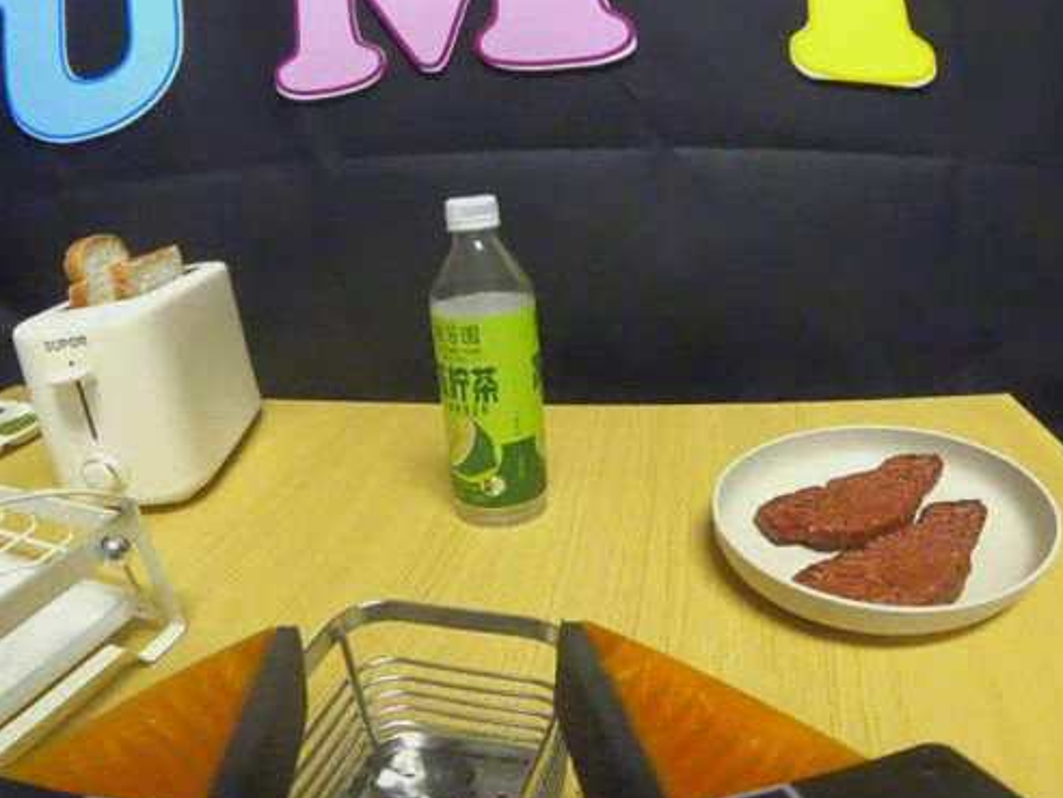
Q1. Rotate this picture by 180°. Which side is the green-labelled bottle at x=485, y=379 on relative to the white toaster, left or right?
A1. Left

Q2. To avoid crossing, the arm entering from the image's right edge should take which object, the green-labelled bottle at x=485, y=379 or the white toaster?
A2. The green-labelled bottle

